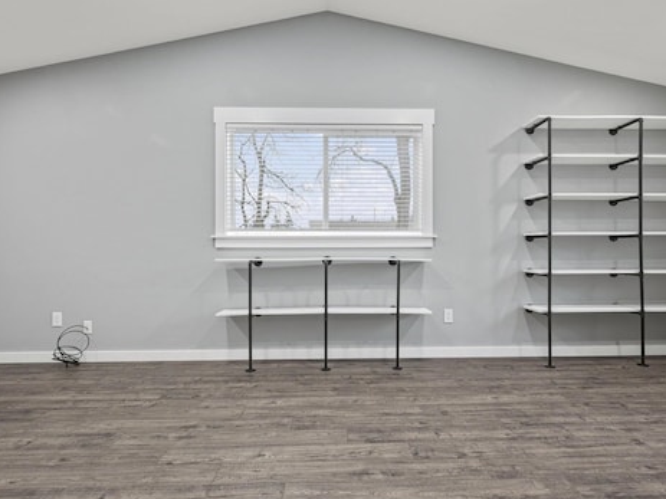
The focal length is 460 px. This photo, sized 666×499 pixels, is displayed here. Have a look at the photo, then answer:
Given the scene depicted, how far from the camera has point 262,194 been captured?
411cm

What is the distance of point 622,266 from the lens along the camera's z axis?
401cm

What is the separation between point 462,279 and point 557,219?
1007mm

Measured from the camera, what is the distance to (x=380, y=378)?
3.45 metres

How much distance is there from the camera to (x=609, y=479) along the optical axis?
1.87m

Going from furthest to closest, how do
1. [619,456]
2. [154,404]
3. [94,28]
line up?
[94,28] > [154,404] > [619,456]

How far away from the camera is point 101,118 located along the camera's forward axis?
4.07 metres

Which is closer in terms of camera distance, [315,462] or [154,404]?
[315,462]

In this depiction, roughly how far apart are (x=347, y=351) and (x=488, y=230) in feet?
5.41

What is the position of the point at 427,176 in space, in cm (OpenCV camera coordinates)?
(84, -65, 404)

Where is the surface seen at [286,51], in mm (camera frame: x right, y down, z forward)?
(-398, -1739, 4080)

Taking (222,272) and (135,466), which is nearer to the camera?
(135,466)

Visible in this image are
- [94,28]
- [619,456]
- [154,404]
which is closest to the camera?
[619,456]

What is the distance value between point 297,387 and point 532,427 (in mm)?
1569

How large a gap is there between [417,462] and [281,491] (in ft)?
2.08

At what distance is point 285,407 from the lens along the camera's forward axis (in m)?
2.84

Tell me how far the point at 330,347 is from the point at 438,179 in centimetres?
176

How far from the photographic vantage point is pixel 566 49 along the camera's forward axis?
12.6ft

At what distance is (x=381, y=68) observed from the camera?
161 inches

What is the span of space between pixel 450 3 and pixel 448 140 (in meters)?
1.07

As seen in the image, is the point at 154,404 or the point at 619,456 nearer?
the point at 619,456

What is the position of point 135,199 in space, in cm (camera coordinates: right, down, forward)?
(-170, -43, 406)

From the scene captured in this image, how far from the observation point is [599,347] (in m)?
4.02
